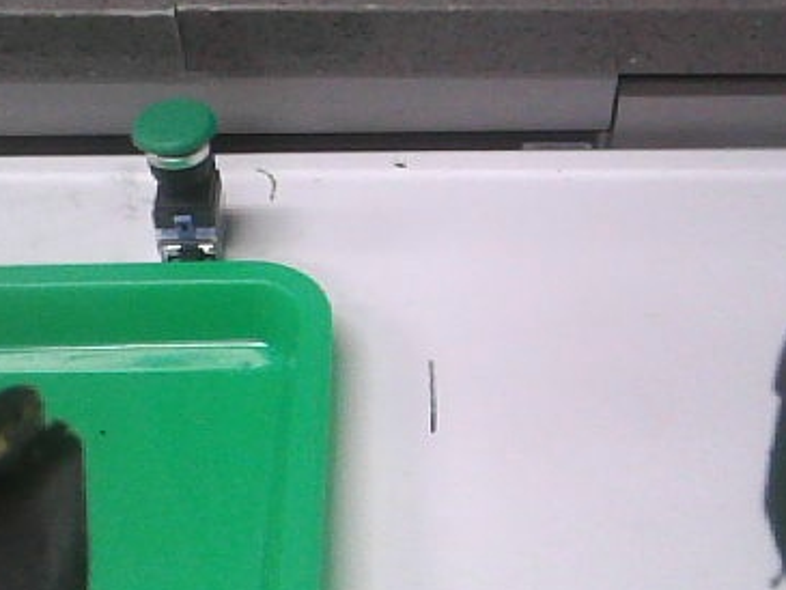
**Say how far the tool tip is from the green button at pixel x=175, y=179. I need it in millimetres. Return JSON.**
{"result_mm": 383}

